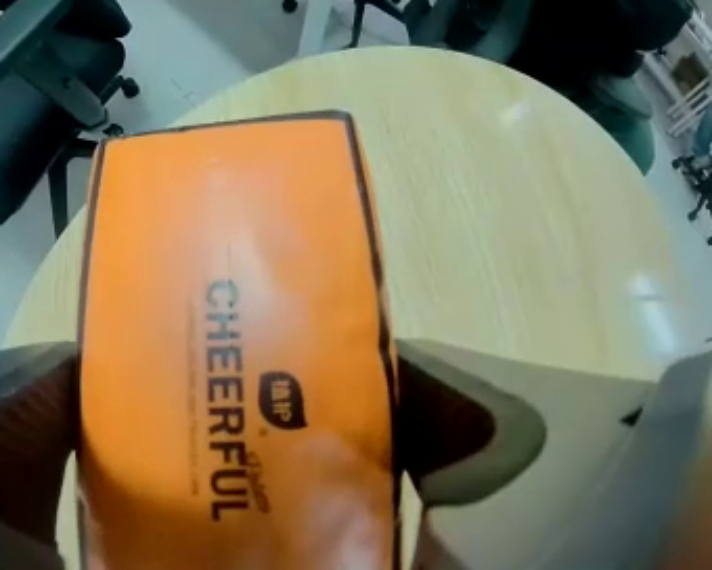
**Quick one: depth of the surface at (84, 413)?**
About 8.7 centimeters.

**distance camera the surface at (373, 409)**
About 11.4 centimeters.

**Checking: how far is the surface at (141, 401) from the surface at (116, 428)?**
About 1.4 centimeters.

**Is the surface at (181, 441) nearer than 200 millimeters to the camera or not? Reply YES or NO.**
YES.

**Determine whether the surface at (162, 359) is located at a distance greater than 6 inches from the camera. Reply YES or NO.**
NO.

